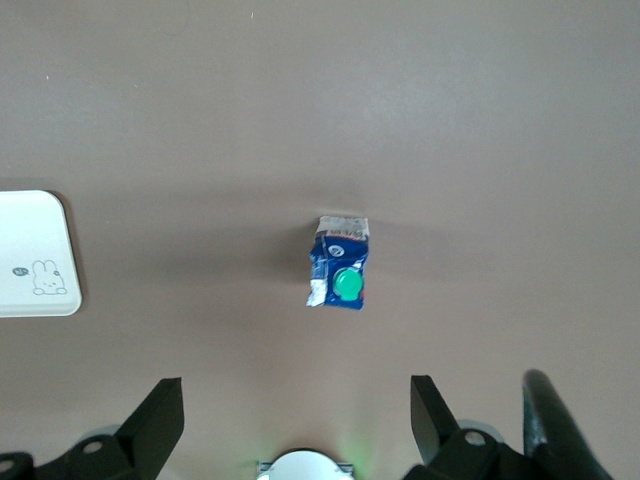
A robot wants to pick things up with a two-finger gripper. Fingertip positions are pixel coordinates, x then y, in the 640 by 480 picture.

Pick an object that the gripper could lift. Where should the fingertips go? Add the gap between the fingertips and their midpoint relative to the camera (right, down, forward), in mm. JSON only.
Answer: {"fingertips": [[303, 267], [372, 274]], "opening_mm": 83, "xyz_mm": [19, 35, 462]}

